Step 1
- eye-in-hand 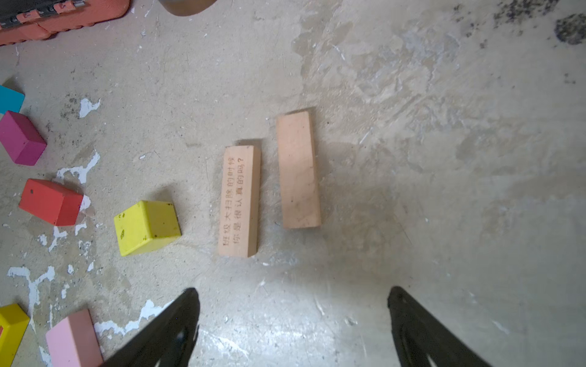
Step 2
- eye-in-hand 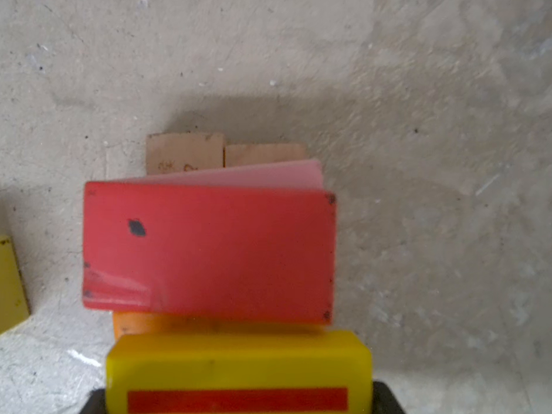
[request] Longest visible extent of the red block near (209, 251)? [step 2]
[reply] about 0.060 m
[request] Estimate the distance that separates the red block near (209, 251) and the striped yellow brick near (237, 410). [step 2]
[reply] about 0.033 m
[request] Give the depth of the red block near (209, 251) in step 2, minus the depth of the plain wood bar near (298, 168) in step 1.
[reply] -0.046 m
